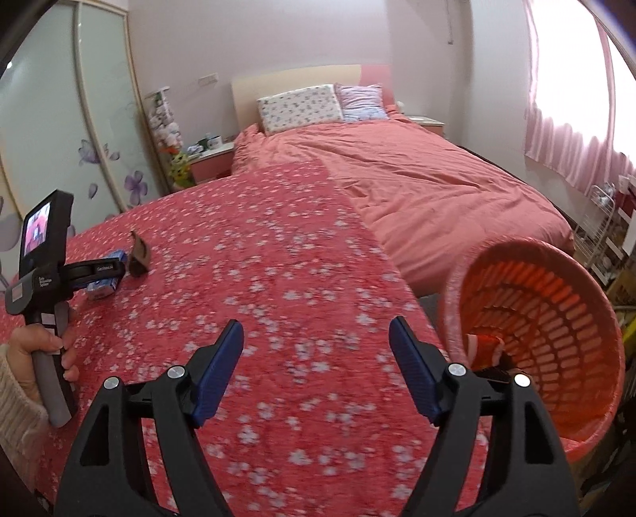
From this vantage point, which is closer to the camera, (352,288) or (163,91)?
(352,288)

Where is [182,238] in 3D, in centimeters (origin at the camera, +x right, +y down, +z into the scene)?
(-18.7, -3.1, 30.0)

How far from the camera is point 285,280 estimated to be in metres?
0.223

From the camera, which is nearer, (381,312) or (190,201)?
(381,312)

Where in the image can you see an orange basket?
[564,310]

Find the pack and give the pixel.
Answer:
(103, 287)

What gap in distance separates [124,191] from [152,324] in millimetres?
1750

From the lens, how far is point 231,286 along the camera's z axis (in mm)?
224

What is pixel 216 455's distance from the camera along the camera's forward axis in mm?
110

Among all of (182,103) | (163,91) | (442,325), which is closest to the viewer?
(442,325)

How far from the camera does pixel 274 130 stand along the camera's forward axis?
1.720 meters

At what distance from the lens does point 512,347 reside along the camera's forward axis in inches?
12.10

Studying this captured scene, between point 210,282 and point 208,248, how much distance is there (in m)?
0.061

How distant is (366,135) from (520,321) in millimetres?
1527

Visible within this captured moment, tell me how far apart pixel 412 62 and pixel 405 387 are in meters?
2.826

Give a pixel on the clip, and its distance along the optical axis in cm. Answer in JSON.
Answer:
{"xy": [139, 255], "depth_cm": 24.7}

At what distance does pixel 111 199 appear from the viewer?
3.845ft

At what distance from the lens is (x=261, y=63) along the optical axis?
1.583m

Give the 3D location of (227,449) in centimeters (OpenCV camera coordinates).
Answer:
(-5.8, 12.1, 11.4)

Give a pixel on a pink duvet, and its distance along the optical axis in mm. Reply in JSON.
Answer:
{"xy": [417, 175], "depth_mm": 963}

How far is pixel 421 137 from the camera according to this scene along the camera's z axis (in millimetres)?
1413
